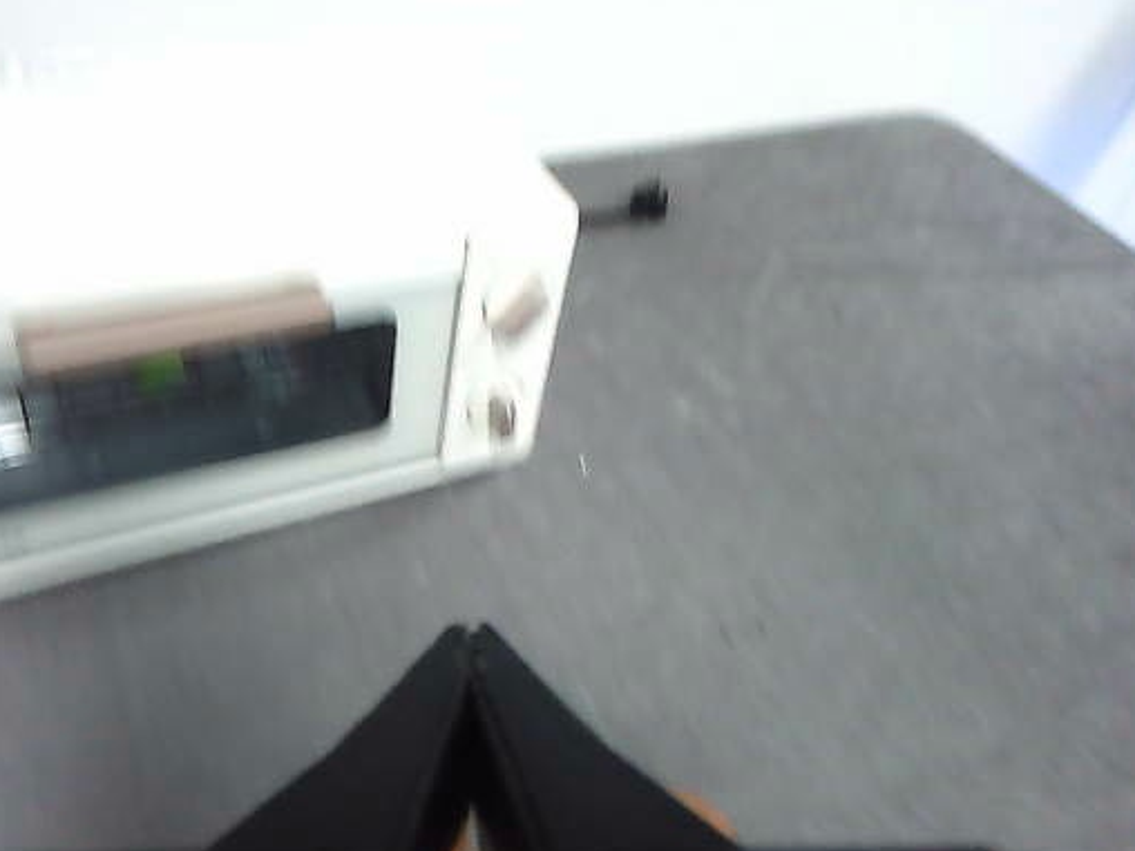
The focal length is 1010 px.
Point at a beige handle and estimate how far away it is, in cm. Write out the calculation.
Location: (56, 347)
Edges: (18, 351), (330, 308)
Size in the image = √((330 − 18)² + (351 − 308)²) = 315 px
Physical size ≈ 13.3 cm
Depth = focal length × physical size / size in the image = 1010 × 13.3 / 315 = 42.6 cm
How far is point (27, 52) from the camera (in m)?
0.73
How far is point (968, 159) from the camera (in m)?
1.07
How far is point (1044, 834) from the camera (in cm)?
53.4
